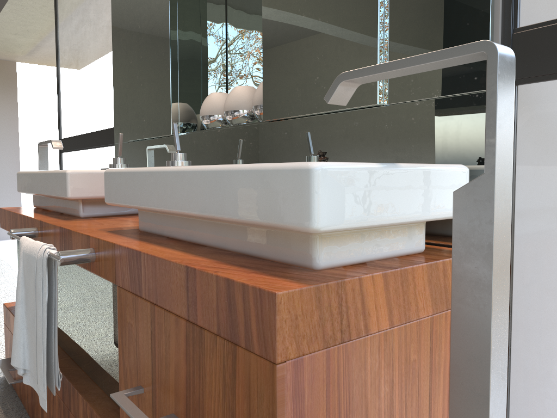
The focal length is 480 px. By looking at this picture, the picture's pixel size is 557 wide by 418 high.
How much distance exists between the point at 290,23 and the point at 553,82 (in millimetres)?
4268

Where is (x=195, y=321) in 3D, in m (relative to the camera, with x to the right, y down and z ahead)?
(-0.12, 0.17, 0.70)

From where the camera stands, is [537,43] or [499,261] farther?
[537,43]

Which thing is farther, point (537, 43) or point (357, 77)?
point (537, 43)

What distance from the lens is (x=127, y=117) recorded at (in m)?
2.09

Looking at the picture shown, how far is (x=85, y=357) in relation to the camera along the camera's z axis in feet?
4.26

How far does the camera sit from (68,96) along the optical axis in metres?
4.90

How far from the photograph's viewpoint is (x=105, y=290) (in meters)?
1.15

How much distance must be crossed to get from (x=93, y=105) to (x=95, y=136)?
2.00 meters

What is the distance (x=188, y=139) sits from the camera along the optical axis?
166 cm

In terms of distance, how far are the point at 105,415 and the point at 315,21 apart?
1.01 m

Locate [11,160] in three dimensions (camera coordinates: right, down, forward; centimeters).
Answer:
(-349, -57, 631)

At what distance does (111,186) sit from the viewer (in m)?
1.12

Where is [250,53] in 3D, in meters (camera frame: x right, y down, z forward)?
(-0.10, -0.54, 1.73)

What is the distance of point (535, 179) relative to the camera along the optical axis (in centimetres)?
471

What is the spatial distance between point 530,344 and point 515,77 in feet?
14.3

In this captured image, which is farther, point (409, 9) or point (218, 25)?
point (218, 25)

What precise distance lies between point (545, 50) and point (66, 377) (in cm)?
131

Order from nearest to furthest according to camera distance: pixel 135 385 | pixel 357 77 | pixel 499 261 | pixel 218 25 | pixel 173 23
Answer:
pixel 499 261
pixel 357 77
pixel 135 385
pixel 173 23
pixel 218 25

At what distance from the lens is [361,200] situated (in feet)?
2.07

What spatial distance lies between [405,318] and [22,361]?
97cm

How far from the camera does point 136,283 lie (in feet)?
2.84

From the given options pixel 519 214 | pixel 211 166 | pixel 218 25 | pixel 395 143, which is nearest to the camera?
pixel 211 166
